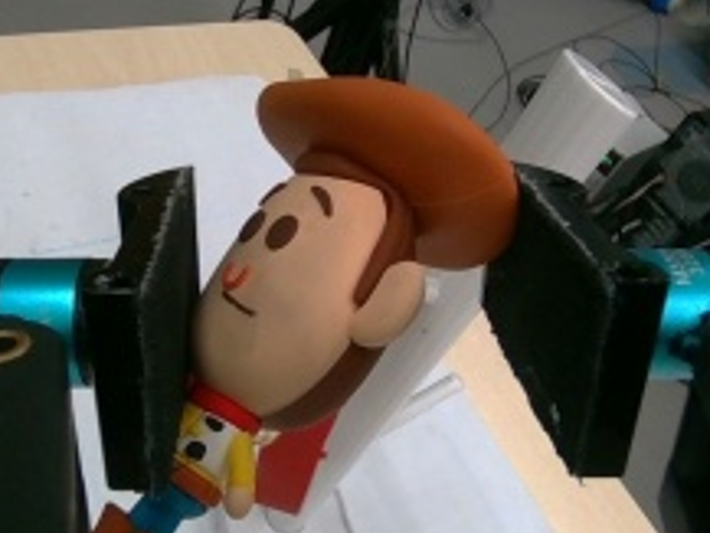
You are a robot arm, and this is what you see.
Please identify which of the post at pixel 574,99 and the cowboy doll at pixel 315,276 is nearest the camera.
The cowboy doll is closest.
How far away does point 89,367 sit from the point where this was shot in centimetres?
The depth is 8.4 centimetres.
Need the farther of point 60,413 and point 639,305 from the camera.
The more distant is point 639,305.
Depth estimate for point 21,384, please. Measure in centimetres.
I'd say 6.4 centimetres.
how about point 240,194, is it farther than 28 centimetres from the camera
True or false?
True
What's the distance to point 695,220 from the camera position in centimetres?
It's 143.5 centimetres away.
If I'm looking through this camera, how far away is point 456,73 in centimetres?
195.8 centimetres.
